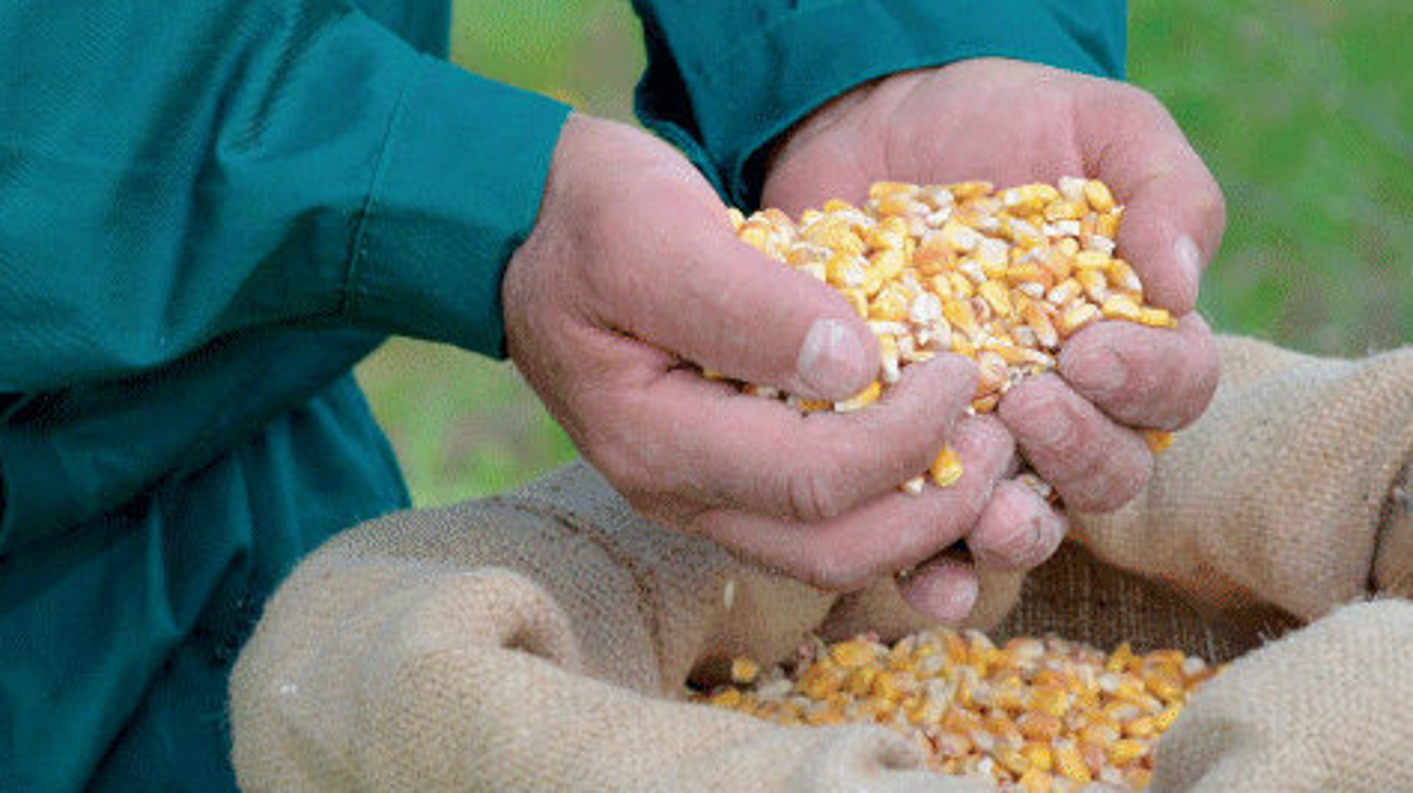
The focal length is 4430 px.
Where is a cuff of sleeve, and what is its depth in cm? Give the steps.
Position in the image: (871, 55)
Edge pixels: (693, 108), (1098, 25)
Apparent size = sqrt((1098 - 693)**2 + (108 - 25)**2) = 413 px
Actual size ~ 12.2 cm
Distance = focal length * actual size / apparent size = 4430 * 12.2 / 413 = 130.9 cm
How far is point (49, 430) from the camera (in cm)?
125.4
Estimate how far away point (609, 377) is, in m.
1.19
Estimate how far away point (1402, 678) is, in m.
1.04
